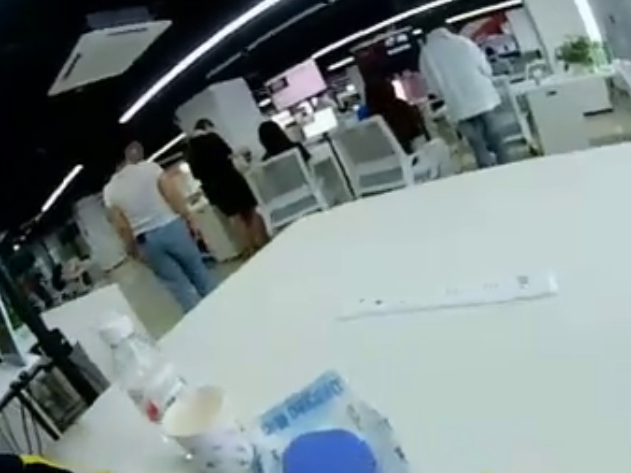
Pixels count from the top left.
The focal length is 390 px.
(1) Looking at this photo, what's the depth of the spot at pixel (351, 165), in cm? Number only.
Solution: 270.0
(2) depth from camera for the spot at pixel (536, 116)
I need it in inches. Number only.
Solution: 95.7
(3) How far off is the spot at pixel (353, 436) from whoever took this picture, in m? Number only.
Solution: 0.300
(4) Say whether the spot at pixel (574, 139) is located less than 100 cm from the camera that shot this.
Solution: no
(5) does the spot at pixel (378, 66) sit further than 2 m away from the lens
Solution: yes
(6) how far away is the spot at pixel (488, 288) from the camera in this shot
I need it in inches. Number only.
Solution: 17.6
